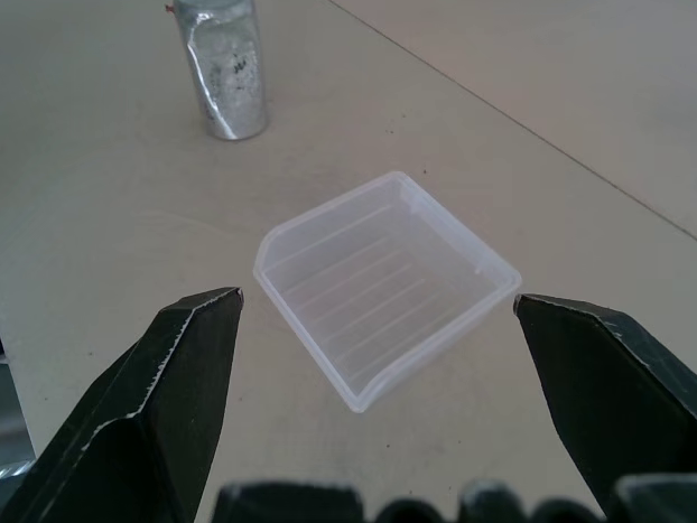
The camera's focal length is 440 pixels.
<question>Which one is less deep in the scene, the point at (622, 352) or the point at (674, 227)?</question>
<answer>point at (622, 352)</answer>
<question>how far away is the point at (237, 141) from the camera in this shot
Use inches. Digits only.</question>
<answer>14</answer>
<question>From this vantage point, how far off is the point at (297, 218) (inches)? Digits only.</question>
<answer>12</answer>
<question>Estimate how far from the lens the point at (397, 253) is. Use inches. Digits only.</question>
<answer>12</answer>
